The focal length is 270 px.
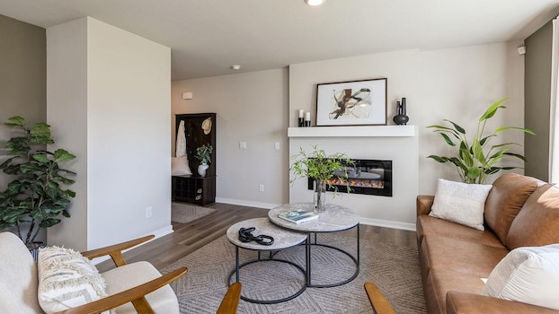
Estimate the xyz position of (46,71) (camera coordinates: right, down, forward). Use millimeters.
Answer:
(-2462, -907, 2866)

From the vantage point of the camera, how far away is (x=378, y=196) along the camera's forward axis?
3732 millimetres

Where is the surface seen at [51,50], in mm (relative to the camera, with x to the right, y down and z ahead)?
(-2344, -1096, 2793)

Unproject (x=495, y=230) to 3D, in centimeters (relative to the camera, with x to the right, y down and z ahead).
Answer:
(168, 57, 210)

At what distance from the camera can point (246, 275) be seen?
234 centimetres

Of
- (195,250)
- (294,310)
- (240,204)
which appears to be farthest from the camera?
(240,204)

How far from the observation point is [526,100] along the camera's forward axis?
316 centimetres

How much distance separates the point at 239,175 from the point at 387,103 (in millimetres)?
2709

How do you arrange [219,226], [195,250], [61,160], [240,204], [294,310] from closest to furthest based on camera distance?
1. [294,310]
2. [61,160]
3. [195,250]
4. [219,226]
5. [240,204]

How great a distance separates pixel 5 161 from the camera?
262 centimetres

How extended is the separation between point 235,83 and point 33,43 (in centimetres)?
267

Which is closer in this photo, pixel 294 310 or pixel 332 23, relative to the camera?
pixel 294 310

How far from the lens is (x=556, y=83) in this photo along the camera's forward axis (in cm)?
237

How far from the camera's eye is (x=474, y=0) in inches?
90.1

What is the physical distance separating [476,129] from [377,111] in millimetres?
1220

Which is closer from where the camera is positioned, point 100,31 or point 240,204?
point 100,31

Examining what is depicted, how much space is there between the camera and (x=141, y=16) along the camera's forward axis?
256 centimetres

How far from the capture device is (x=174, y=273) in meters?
1.31

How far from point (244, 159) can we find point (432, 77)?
3133mm

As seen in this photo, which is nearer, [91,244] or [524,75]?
[91,244]

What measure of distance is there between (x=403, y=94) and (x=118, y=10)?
131 inches

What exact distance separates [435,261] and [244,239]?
1.26 m

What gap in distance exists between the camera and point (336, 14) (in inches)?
99.7
